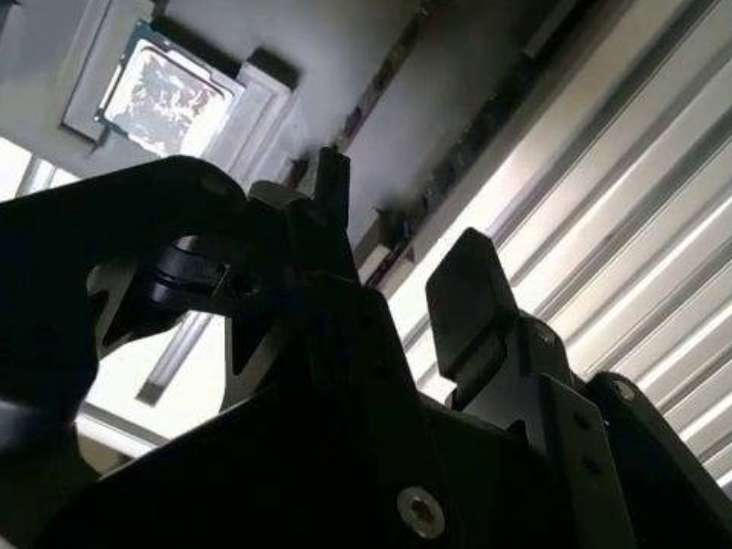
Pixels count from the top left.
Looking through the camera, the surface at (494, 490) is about 7.9 cm away.
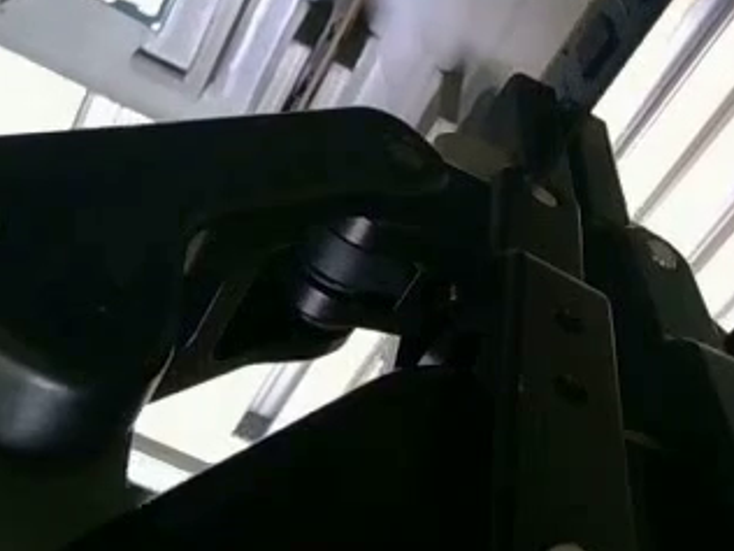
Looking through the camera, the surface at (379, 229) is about 10.4 cm away.
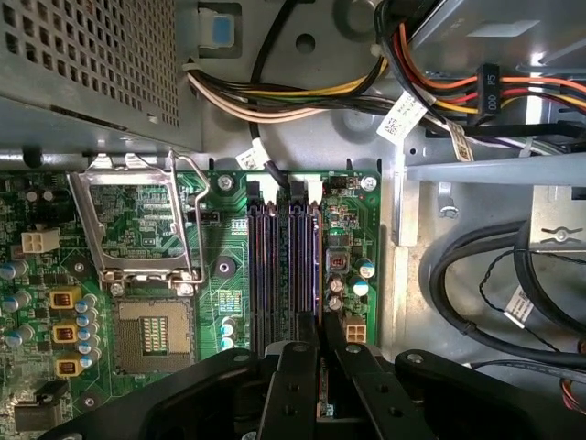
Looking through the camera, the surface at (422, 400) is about 10.3 cm away.
